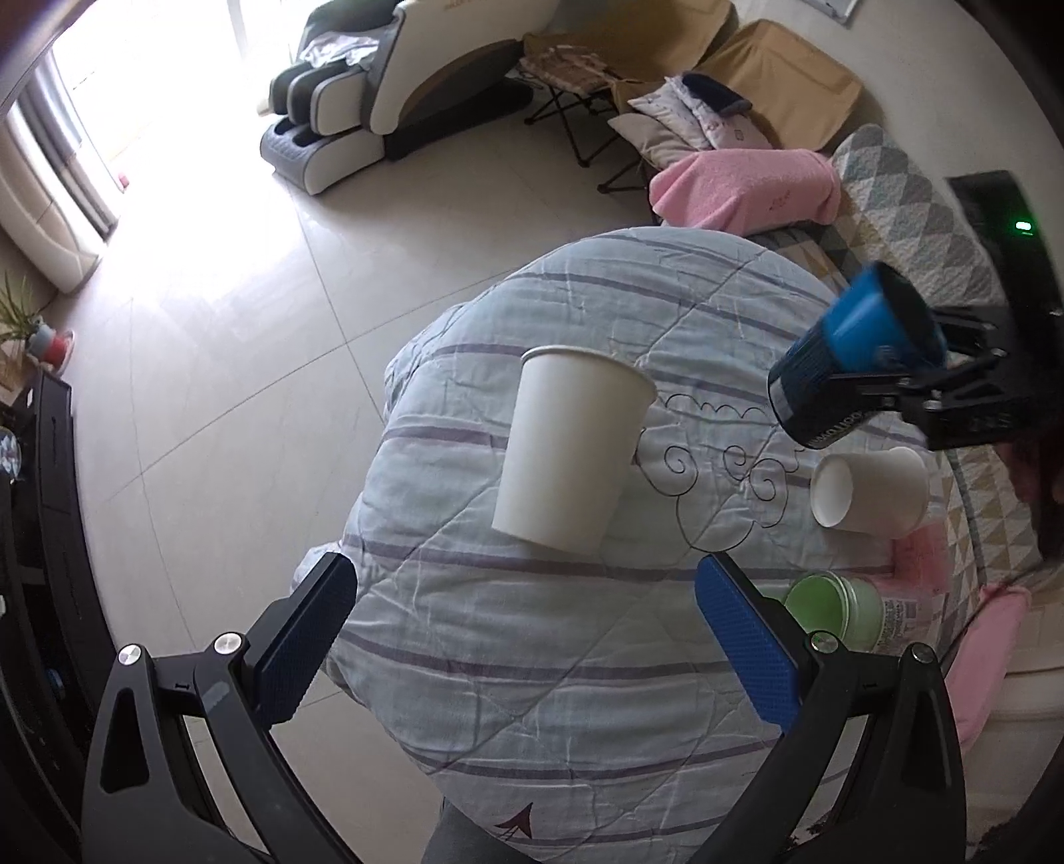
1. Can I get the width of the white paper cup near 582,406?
2.3 inches
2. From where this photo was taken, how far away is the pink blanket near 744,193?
23.9 inches
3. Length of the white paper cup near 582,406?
3.4 inches
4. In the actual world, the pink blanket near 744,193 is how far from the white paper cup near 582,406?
29.5 inches
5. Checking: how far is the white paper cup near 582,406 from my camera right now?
6.9 inches
